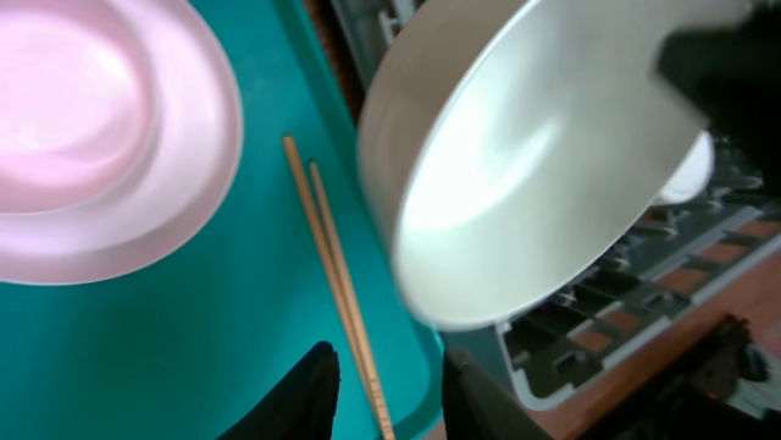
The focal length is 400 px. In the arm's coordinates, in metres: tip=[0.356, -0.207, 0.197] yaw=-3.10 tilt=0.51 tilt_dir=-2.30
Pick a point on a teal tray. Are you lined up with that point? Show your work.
Teal tray: at (144, 355)
Going straight down, the gripper lands at: (286, 243)
Offset right in the image ≈ -0.092 m
Offset up in the image ≈ -0.070 m
Image right, in the arm's axes = (cos(yaw), sin(yaw)) = (cos(-3.10), sin(-3.10)) = (-0.999, -0.042)
Image up, in the arm's axes = (-sin(yaw), cos(yaw)) = (0.042, -0.999)
Move = offset right × image right + offset up × image up = -0.092 × (-0.999, -0.042) + (-0.070) × (0.042, -0.999) = (0.089, 0.074) m
Target = tip + move = (0.356, -0.207) + (0.089, 0.074) = (0.445, -0.133) m
Distance to move = √(0.089² + 0.074²) = 0.116 m
Lined up (within 0.02 m)? 0.116 ≥ 0.02, so no
